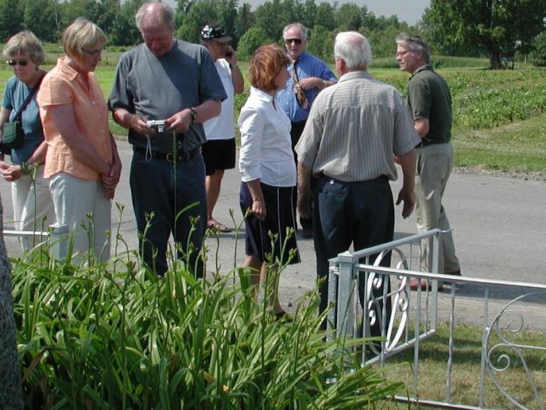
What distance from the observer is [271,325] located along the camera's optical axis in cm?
398

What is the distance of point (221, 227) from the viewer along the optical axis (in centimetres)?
953

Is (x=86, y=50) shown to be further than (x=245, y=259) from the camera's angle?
No

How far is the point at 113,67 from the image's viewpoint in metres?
45.0

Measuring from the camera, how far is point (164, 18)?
21.1 ft

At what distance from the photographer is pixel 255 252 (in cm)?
694

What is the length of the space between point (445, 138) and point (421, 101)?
1.46ft

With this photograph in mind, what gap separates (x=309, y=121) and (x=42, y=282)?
241 centimetres

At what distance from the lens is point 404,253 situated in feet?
30.6

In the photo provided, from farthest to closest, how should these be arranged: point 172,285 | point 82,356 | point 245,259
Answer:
point 245,259 > point 172,285 > point 82,356

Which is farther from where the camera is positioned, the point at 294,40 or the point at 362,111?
the point at 294,40

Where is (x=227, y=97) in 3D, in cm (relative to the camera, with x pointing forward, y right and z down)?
(837, -40, -96)

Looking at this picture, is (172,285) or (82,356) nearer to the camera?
(82,356)

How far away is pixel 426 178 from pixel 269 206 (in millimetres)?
1696

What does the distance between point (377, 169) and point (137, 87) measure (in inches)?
72.2

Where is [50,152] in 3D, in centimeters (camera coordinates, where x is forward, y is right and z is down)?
(643, -149, -36)

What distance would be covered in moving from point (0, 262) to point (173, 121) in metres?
3.14

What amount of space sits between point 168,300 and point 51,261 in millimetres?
877

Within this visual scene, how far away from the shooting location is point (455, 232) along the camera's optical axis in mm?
10245

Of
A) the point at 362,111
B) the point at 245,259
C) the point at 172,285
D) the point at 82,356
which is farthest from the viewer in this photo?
the point at 245,259

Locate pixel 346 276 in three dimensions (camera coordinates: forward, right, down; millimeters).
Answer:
(4995, 393, 380)

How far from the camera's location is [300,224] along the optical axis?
741cm

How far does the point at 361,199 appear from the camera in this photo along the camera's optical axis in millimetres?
6085
